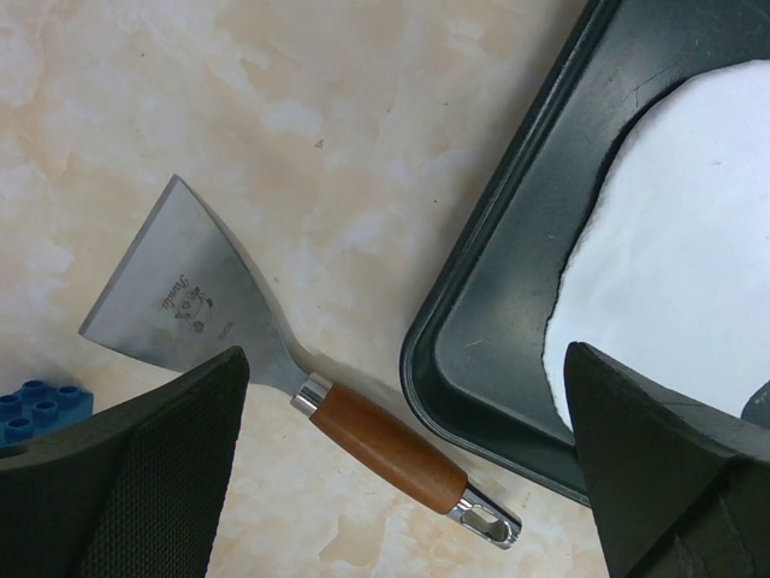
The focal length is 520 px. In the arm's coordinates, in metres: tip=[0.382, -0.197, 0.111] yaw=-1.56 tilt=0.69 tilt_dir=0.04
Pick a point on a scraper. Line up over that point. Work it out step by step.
Scraper: pixel (182, 306)
Where the gripper would land: (414, 294)
Offset right in the image ≈ -0.106 m
Offset up in the image ≈ -0.006 m
Image right, in the arm's axes = (cos(yaw), sin(yaw)) = (cos(-1.56), sin(-1.56)) = (0.011, -1.000)
Image up, in the arm's axes = (-sin(yaw), cos(yaw)) = (1.000, 0.011)
Move = offset right · image right + offset up · image up = -0.106 · (0.011, -1.000) + (-0.006) · (1.000, 0.011) = (-0.007, 0.106) m
Goal = tip + move = (0.382, -0.197) + (-0.007, 0.106) = (0.375, -0.091) m
Distance to move = √((-0.007)² + 0.106²) = 0.106 m
Lined up to begin with (within 0.02 m)? 0.106 ≥ 0.02, so no
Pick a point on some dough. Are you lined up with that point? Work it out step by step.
Dough: pixel (750, 193)
Where the gripper would land: (414, 294)
Offset right in the image ≈ 0.144 m
Offset up in the image ≈ 0.046 m
Image right, in the arm's axes = (cos(yaw), sin(yaw)) = (cos(-1.56), sin(-1.56)) = (0.011, -1.000)
Image up, in the arm's axes = (-sin(yaw), cos(yaw)) = (1.000, 0.011)
Move = offset right · image right + offset up · image up = 0.144 · (0.011, -1.000) + 0.046 · (1.000, 0.011) = (0.048, -0.143) m
Goal = tip + move = (0.382, -0.197) + (0.048, -0.143) = (0.430, -0.340) m
Distance to move = √(0.048² + (-0.143)²) = 0.151 m
Lined up (within 0.02 m)? 0.151 ≥ 0.02, so no
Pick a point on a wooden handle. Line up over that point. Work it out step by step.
Wooden handle: pixel (353, 420)
Where the gripper would land: (414, 294)
Offset right in the image ≈ -0.027 m
Offset up in the image ≈ -0.054 m
Image right, in the arm's axes = (cos(yaw), sin(yaw)) = (cos(-1.56), sin(-1.56)) = (0.011, -1.000)
Image up, in the arm's axes = (-sin(yaw), cos(yaw)) = (1.000, 0.011)
Move = offset right · image right + offset up · image up = -0.027 · (0.011, -1.000) + (-0.054) · (1.000, 0.011) = (-0.054, 0.026) m
Goal = tip + move = (0.382, -0.197) + (-0.054, 0.026) = (0.328, -0.171) m
Distance to move = √((-0.054)² + 0.026²) = 0.060 m
Lined up to begin with (within 0.02 m)? 0.060 ≥ 0.02, so no
